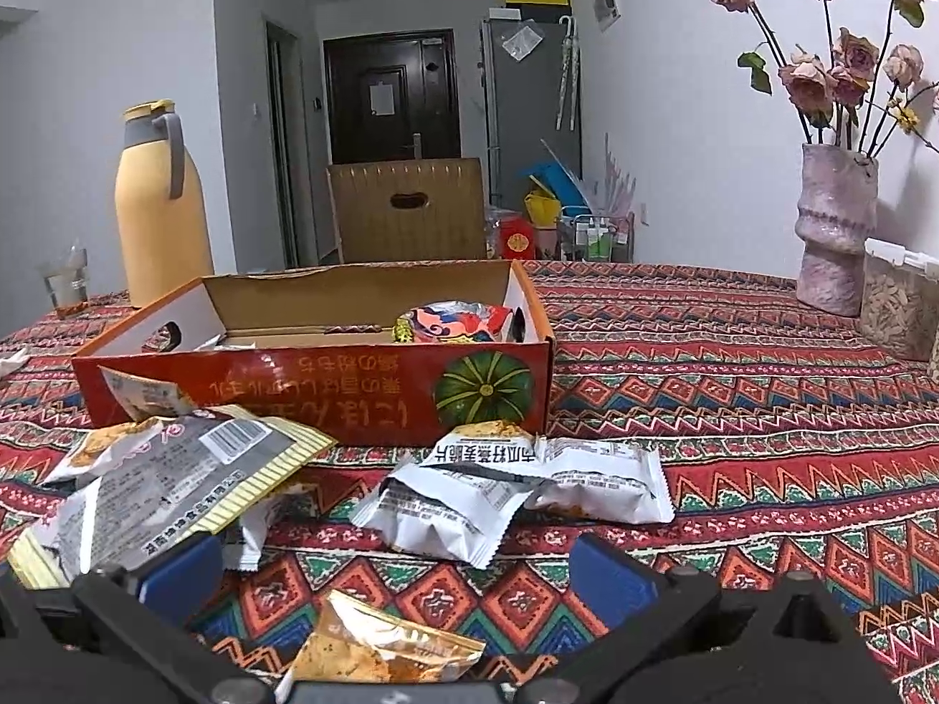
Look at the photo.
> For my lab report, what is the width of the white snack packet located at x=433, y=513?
39 mm
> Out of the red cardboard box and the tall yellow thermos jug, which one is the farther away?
the tall yellow thermos jug
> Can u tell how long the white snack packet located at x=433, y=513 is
66 mm
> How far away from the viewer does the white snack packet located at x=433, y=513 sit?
229 mm
